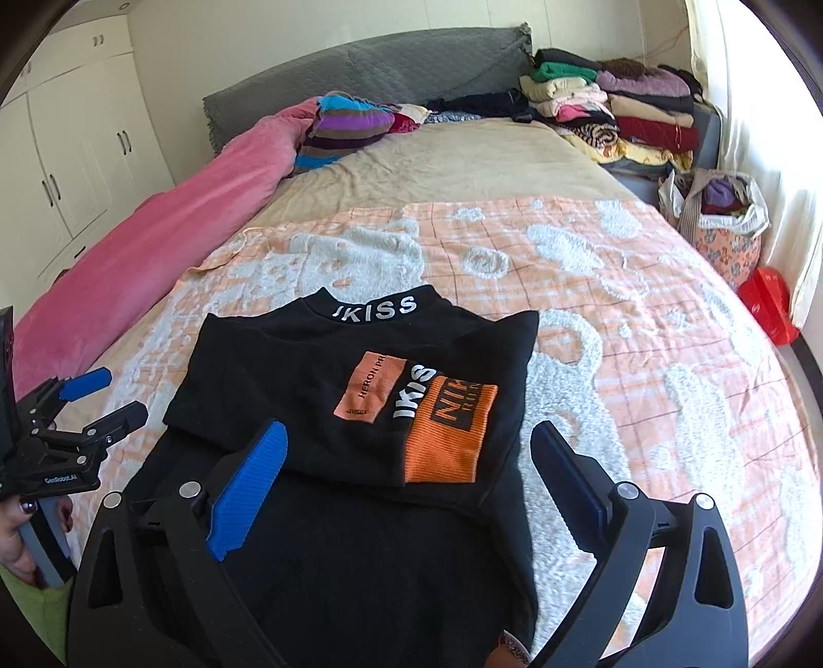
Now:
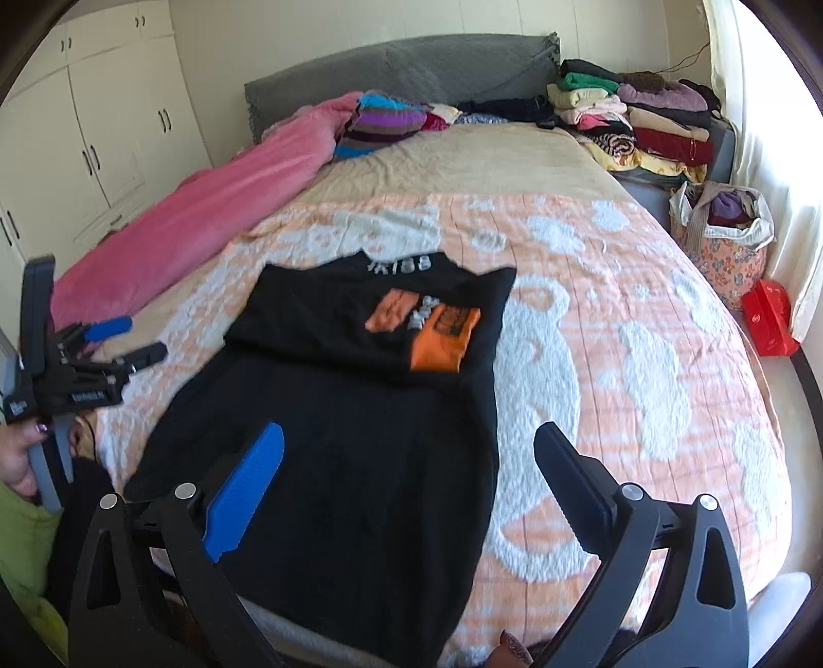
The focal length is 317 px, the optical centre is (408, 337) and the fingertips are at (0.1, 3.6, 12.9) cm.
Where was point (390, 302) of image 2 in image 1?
[366, 374]
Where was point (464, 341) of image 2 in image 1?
[478, 435]
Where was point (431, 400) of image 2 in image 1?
[440, 526]
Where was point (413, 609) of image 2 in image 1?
out of view
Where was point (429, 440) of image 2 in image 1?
[442, 586]
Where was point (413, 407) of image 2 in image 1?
[416, 537]
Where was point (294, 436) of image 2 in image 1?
[262, 576]
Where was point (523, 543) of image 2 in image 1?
out of view
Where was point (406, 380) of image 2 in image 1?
[401, 497]
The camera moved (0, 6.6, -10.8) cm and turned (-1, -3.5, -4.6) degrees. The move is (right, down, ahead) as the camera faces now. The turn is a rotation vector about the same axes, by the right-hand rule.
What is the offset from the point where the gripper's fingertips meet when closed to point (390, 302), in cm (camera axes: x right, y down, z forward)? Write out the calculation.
Match in image 1: (366, 374)
Lens distortion: small
Without the rotation = (366, 374) rotated by (1, 3.5, 4.6) degrees = (383, 366)
Parallax in y = 366 - 302 = 64 px
Pixels from centre = 366 - 337 = 29 px
Depth = (focal length · move down - pixels from centre · move ahead) / parallax = (317 · 6.6 - 29 · (-10.8)) / 64 = (2092.2 - (-313.2)) / 64 = 2405.4 / 64 = 37.6 cm
Right of the camera = (x - centre x) · depth / focal length = (390 - 408) · 37.6 / 317 = -2.1 cm
Down from the camera = (y - centre y) · depth / focal length = (302 - 337) · 37.6 / 317 = -4.2 cm
From the fingertips = (right, down, depth) - fingertips = (-2.1, -4.2, 37.6) - (0.1, 3.6, 12.9) = (-2.2, -7.8, 24.7) cm
Between the fingers? no
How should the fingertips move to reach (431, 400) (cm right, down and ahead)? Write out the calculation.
Match in image 1: (440, 526)
Lens distortion: too large to triangulate
Depth by eye ≈ 28.9 cm
Right of the camera = (x - centre x) · depth / focal length = (431 - 408) · 28.9 / 317 = 2.1 cm
Down from the camera = (y - centre y) · depth / focal length = (400 - 337) · 28.9 / 317 = 5.7 cm
From the fingertips = (right, down, depth) - fingertips = (2.1, 5.7, 28.9) - (0.1, 3.6, 12.9) = (2.0, 2.1, 16.0) cm
Between the fingers? no
